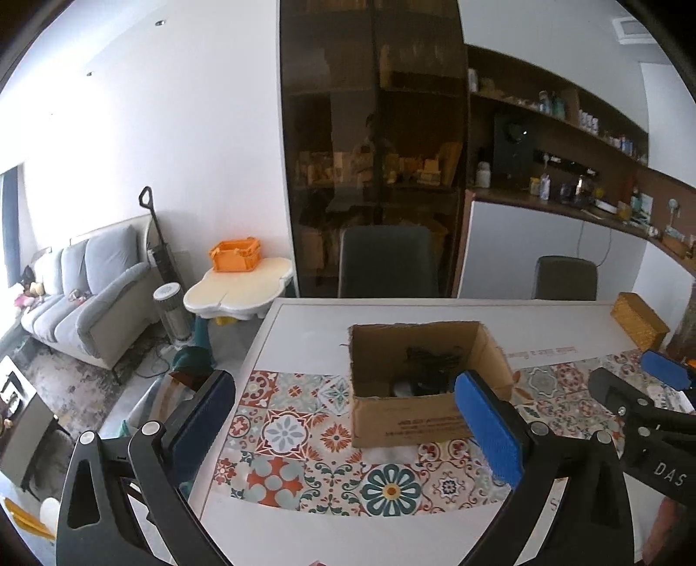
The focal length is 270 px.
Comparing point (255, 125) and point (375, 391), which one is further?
point (255, 125)

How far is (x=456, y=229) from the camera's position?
1.231 m

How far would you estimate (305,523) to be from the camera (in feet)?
0.910

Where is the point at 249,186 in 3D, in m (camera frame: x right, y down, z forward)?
(-0.593, -0.675, 1.485)

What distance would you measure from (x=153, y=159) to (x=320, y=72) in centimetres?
137.8

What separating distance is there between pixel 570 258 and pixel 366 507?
1.016 m

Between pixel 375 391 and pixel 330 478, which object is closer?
pixel 330 478

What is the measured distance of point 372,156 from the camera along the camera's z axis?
110.3 cm

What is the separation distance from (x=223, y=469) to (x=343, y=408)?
24.8 cm

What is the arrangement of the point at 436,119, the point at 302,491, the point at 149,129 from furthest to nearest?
the point at 149,129 → the point at 436,119 → the point at 302,491

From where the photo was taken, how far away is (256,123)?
50.45 inches

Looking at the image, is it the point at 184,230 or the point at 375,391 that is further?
the point at 184,230

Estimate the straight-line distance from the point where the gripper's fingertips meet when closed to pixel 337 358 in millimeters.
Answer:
465

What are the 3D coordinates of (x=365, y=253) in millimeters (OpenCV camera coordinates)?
(77, -164, 1026)

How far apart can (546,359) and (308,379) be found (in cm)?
57.6

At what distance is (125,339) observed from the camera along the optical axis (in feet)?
4.552

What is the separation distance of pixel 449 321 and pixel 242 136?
156.2 centimetres

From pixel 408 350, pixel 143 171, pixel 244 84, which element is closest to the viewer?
pixel 408 350

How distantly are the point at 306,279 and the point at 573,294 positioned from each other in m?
1.290

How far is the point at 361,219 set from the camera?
1309mm

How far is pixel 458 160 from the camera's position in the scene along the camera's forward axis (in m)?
1.039

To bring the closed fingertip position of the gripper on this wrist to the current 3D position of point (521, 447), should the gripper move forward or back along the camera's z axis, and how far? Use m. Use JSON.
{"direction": "back", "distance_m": 0.072}

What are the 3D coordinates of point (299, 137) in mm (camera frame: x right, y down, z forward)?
(-209, -726, 1060)

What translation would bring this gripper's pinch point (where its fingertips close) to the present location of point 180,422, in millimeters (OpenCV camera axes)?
(-56, 8, -60)

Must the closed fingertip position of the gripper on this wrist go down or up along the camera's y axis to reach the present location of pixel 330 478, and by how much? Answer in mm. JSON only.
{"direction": "down", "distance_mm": 248}

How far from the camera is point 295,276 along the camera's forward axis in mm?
1399

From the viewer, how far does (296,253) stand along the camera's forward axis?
1.339 metres
